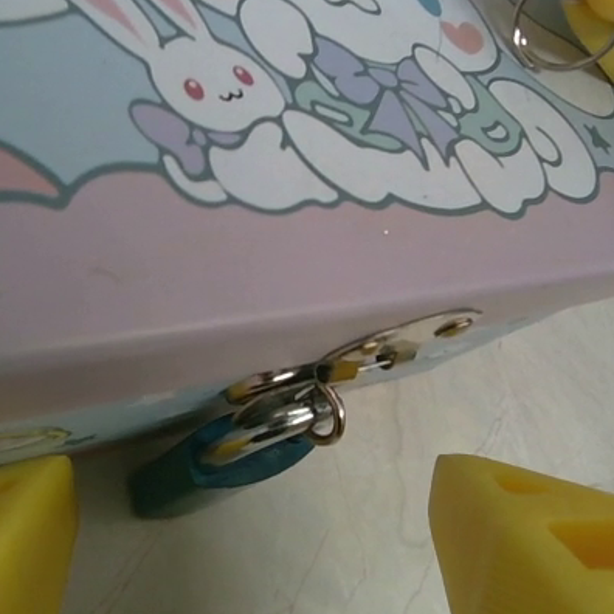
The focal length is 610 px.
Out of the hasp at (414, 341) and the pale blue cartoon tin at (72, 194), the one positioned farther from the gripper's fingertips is the pale blue cartoon tin.
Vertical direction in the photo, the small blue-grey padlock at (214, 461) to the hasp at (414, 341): up.
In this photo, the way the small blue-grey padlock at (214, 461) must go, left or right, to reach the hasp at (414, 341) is right.
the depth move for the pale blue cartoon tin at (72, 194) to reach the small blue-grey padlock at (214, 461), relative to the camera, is farther
